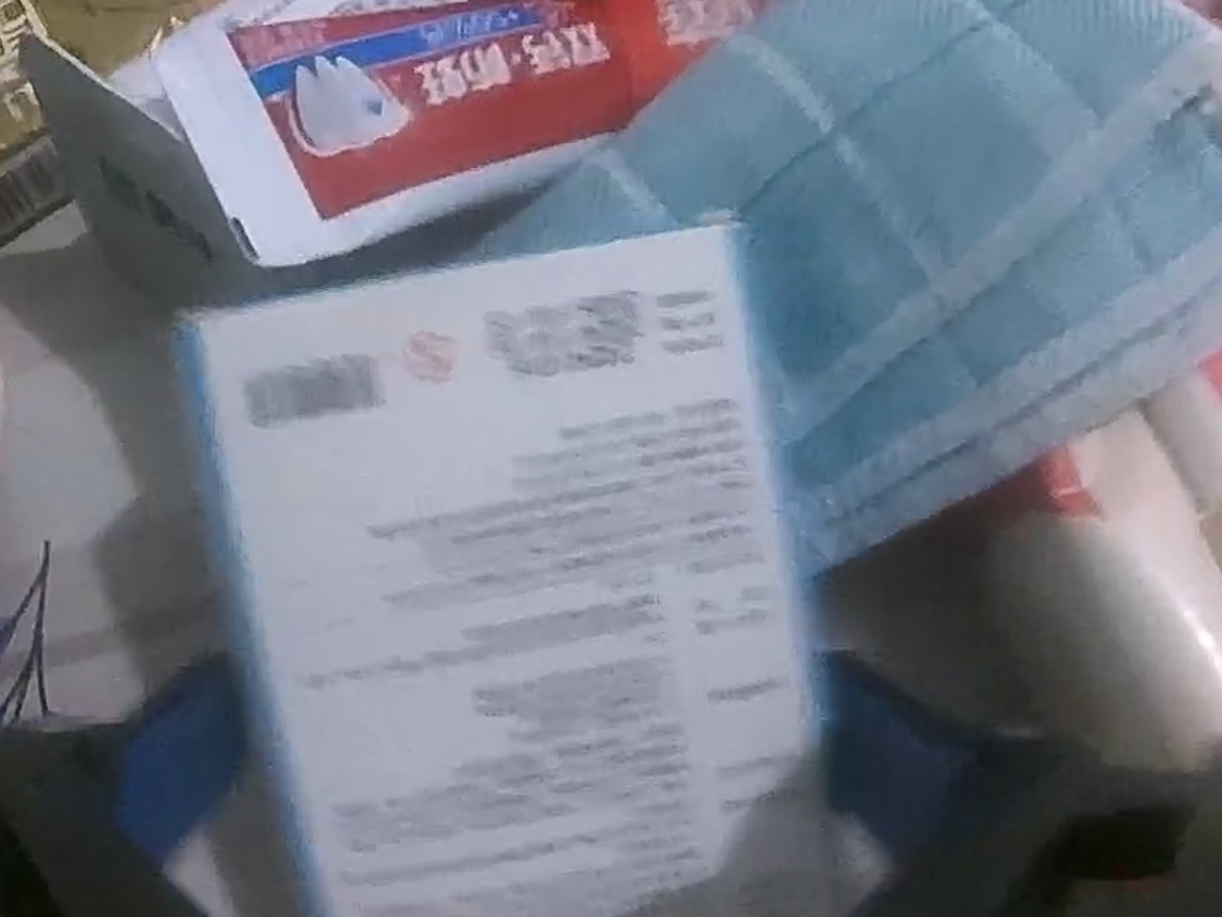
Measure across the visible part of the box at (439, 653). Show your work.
True span ≈ 6.7 cm
Edges: (245, 689), (799, 587)
Span in the image = √((799 − 245)² + (689 − 587)²) = 563 px
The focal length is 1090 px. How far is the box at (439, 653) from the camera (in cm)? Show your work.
Depth = focal length × true span ÷ span in the image = 1090 × 6.7 ÷ 563 = 13.0 cm
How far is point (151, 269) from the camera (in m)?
0.191
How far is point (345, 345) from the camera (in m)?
0.123
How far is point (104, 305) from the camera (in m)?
0.211
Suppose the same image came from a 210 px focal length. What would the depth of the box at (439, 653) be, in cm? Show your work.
Depth = focal length × true span ÷ span in the image = 210 × 6.7 ÷ 563 = 2.5 cm
